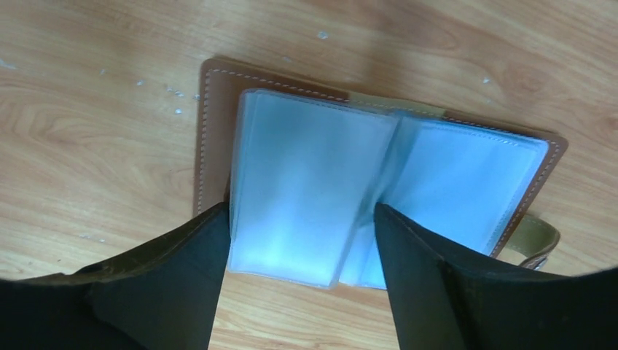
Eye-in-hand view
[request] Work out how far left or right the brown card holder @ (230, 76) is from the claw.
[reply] 24 millimetres to the left.
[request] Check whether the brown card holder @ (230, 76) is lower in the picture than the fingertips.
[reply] No.
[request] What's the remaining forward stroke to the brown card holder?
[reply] 28 millimetres.
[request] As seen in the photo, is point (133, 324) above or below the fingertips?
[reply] Below.
